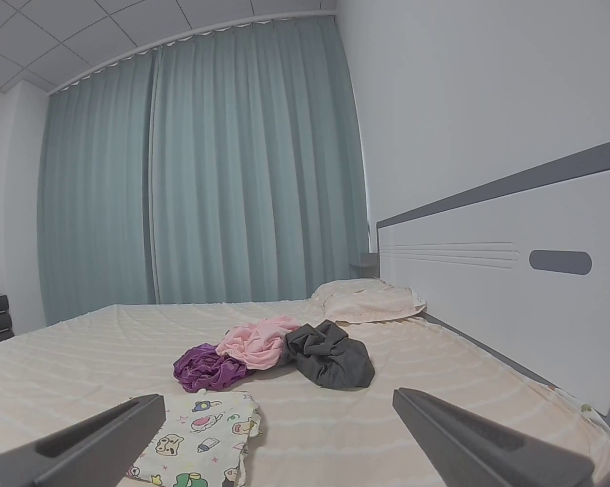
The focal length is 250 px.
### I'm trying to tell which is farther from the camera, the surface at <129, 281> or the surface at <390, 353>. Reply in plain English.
the surface at <129, 281>

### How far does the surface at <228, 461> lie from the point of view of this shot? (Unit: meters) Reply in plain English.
0.265 m from the camera.

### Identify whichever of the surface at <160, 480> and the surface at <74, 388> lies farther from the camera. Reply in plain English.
It would be the surface at <74, 388>.

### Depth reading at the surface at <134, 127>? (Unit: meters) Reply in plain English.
1.883 m or so.

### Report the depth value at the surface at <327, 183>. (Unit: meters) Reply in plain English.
Around 1.912 m.

